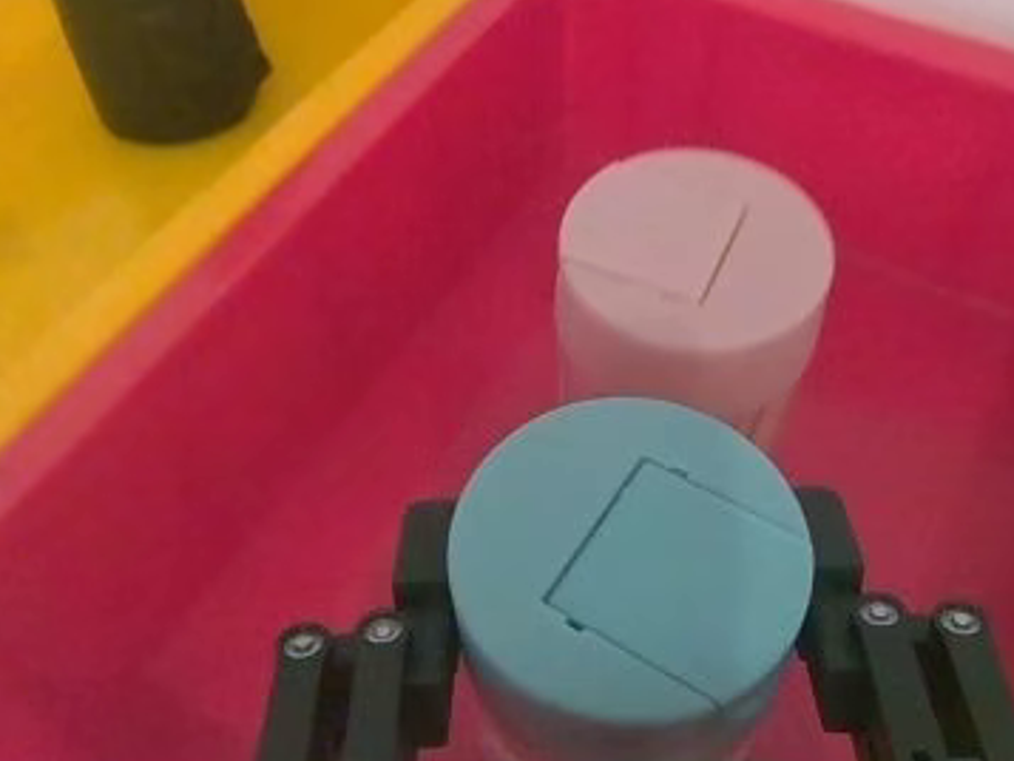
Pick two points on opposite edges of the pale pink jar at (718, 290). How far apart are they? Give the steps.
Actual size ~ 4.8 cm
Opposite edges: (556, 251), (824, 316)
Apparent size = sqrt((824 - 556)**2 + (316 - 251)**2) = 276 px
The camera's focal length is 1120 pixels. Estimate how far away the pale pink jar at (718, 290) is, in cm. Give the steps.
Distance from the camera = focal length * actual size / apparent size = 1120 * 4.8 / 276 = 19.5 cm
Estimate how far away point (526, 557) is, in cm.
14.9
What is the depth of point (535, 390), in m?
0.279
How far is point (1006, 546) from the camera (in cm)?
25.0
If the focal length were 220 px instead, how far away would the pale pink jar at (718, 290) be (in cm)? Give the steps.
Distance from the camera = focal length * actual size / apparent size = 220 * 4.8 / 276 = 3.8 cm
